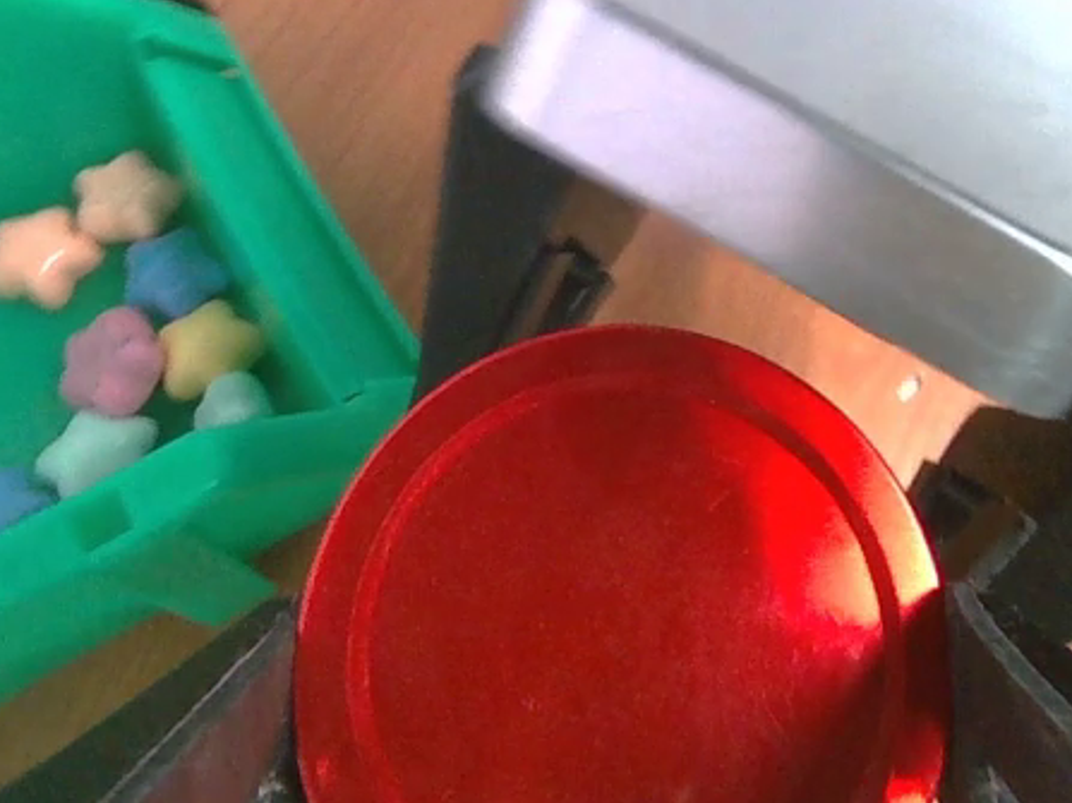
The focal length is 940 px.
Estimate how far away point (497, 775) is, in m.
0.083
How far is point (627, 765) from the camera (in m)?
0.083
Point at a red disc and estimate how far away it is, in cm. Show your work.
Location: (619, 626)
Edges: (303, 607), (938, 607)
Apparent size = 938 - 303 = 635 px
Actual size ≈ 6.1 cm
Depth = focal length * actual size / apparent size = 940 * 6.1 / 635 = 9.0 cm
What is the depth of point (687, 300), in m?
0.236
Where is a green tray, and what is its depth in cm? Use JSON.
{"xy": [17, 68], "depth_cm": 18.6}
